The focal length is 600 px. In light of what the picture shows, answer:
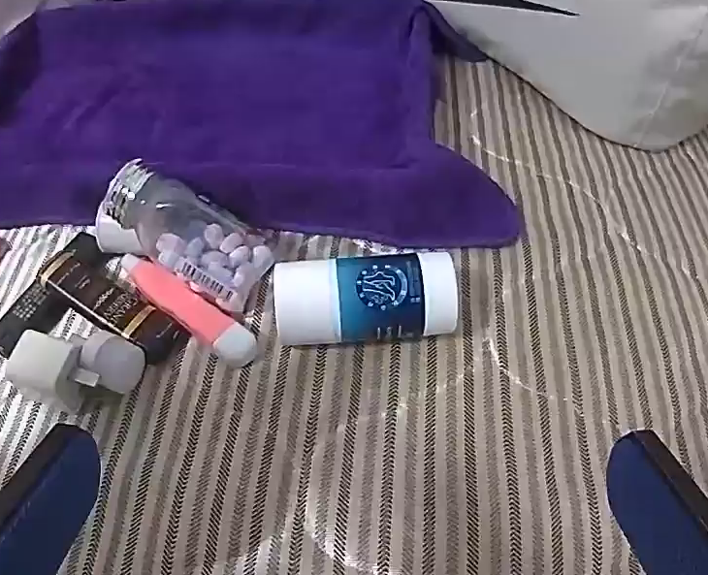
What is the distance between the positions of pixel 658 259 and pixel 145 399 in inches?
10.38

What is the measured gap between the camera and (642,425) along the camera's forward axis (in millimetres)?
231

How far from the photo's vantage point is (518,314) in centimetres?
27.0

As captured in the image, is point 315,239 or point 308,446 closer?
point 308,446

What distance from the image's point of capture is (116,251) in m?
0.285

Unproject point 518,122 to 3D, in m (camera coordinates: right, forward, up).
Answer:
(0.105, 0.361, 0.104)

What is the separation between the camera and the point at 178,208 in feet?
0.826

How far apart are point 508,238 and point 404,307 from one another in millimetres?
82

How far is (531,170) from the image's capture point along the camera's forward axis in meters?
0.332

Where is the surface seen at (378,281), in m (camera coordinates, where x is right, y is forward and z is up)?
(0.010, 0.241, 0.002)

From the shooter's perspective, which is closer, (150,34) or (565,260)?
(565,260)

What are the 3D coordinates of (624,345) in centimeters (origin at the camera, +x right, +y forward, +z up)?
(12.5, 25.7, -2.8)

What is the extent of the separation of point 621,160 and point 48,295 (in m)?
0.336

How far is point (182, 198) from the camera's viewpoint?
252 millimetres

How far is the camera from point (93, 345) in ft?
0.774

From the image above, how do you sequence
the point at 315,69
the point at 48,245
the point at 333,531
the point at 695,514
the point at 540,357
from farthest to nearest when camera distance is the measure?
the point at 315,69 → the point at 48,245 → the point at 540,357 → the point at 333,531 → the point at 695,514

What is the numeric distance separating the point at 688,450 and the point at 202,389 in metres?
0.212

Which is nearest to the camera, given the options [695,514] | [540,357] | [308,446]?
[695,514]

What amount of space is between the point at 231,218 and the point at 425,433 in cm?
12.7

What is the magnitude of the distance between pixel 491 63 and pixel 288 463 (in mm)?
319

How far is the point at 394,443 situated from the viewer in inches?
9.15

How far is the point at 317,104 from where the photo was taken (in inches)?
14.52

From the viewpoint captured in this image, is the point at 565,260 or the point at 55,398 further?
the point at 565,260
